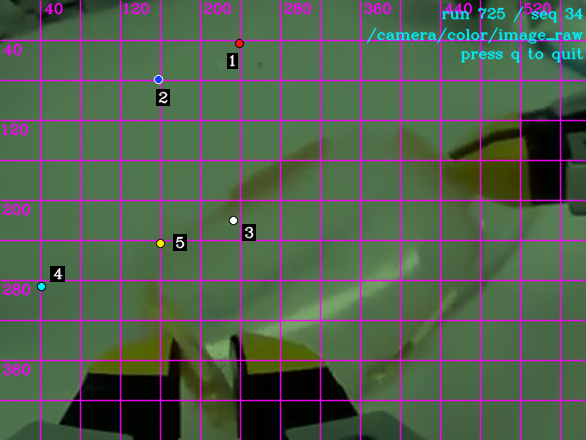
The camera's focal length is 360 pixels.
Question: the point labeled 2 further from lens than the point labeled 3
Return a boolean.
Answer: true

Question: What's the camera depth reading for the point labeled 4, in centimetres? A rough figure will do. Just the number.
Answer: 23

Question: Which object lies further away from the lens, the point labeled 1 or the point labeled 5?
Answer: point labeled 1

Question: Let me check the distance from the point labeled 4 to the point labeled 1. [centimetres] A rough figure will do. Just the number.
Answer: 48

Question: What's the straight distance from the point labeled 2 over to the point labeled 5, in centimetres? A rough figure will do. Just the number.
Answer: 30

